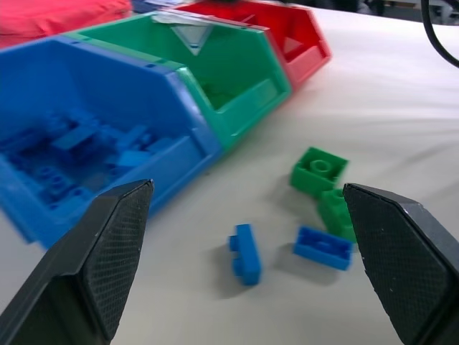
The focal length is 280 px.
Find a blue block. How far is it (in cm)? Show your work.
Pixel: (324, 248)
Edge pixels: (296, 239), (351, 257)
Size in pixels = √((351 - 296)² + (257 - 239)²) = 58 px
True size ≈ 3.2 cm
Distance from the camera = focal length · true size / size in pixels = 280 · 3.2 / 58 = 15.4 cm
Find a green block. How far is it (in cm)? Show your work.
Pixel: (316, 172)
Edge pixels: (308, 193), (326, 152)
Size in pixels = √((326 - 308)² + (193 - 152)²) = 45 px
True size ≈ 3.5 cm
Distance from the camera = focal length · true size / size in pixels = 280 · 3.5 / 45 = 21.8 cm
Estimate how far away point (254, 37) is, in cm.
27.4
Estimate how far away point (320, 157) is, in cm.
22.0
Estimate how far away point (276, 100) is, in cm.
25.8
